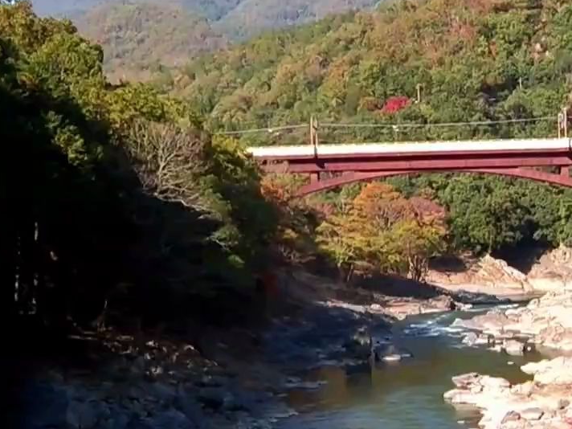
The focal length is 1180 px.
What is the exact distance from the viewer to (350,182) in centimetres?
4780

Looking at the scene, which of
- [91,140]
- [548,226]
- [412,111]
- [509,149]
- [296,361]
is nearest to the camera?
[91,140]

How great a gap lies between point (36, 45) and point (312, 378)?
1124 cm

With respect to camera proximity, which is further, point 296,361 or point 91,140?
point 296,361

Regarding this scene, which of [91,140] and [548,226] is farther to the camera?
[548,226]

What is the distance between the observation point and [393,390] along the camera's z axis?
28.3m

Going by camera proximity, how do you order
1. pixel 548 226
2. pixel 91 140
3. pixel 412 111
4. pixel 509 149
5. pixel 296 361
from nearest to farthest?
pixel 91 140 < pixel 296 361 < pixel 509 149 < pixel 548 226 < pixel 412 111

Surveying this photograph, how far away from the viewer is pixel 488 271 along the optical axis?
57992mm

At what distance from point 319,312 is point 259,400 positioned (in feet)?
45.6

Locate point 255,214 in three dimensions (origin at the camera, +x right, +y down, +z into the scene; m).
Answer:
(-0.90, -0.01, 34.21)

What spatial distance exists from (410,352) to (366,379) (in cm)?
458

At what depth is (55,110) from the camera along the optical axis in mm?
25394

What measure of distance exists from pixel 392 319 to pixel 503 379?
14.5m

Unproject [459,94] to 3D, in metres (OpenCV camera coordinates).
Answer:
(10.77, -7.45, 73.61)

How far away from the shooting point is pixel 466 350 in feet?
114

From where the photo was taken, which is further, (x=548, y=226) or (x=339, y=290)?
(x=548, y=226)

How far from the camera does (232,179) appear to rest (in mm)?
33552

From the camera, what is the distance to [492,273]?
5794cm

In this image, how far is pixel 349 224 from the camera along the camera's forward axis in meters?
50.0

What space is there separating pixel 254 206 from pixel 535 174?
1434 cm

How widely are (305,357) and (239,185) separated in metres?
5.27

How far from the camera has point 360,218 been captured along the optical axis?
169 feet

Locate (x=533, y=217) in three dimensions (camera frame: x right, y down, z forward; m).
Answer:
(12.29, 0.13, 59.33)
